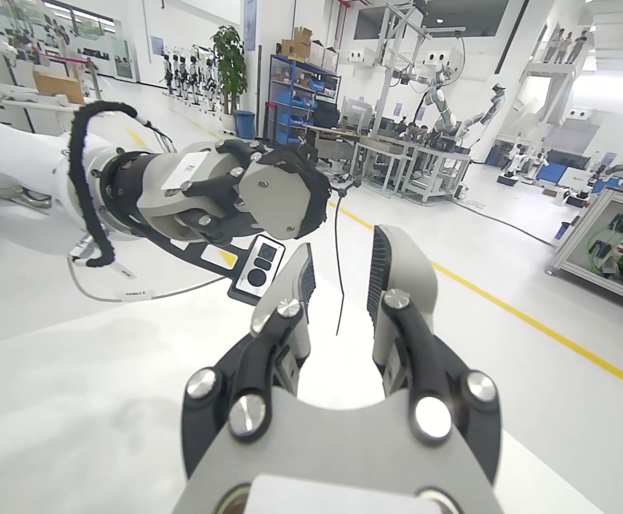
[request] Tell me whether the spot at pixel (x=541, y=276) is closer to the camera than the spot at pixel (x=460, y=434).
(1) No (2) Yes
[reply] 1
[request] Tell me whether the spot at pixel (x=618, y=378) is closer to the camera than the spot at pixel (x=348, y=219).
(1) Yes (2) No
[reply] 1
[request] Tell me whether the spot at pixel (x=243, y=19) is closer to the camera than the spot at pixel (x=161, y=53).
(1) Yes (2) No
[reply] 1
[request] What's the 3D distance the spot at pixel (x=161, y=53) to the spot at pixel (x=541, y=276)?
(1) 7.99 m (2) 14.70 m
[reply] 1
